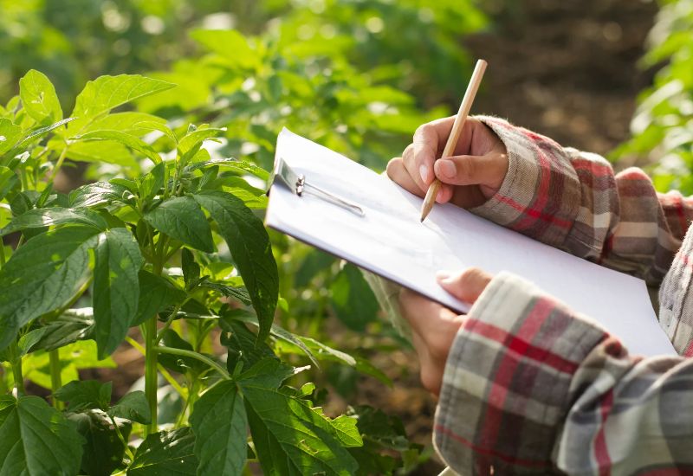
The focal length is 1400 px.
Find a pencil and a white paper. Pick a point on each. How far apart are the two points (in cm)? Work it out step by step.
Pencil: pixel (454, 132), depth: about 94.0 cm
White paper: pixel (445, 243), depth: about 89.9 cm
Difference in the image plane: about 7.5 cm
Depth difference = 94.0 - 89.9 = 4.1 cm
Straight-line distance = sqrt(difference in the image plane^2 + depth difference^2) = sqrt(7.5^2 + 4.1^2) = 8.5 cm
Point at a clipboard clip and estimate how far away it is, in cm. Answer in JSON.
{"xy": [307, 187], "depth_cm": 87.0}
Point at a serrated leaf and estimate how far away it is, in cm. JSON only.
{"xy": [247, 252], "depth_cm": 86.9}
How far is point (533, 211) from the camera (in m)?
0.97
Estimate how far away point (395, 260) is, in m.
0.84
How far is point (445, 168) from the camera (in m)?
0.93
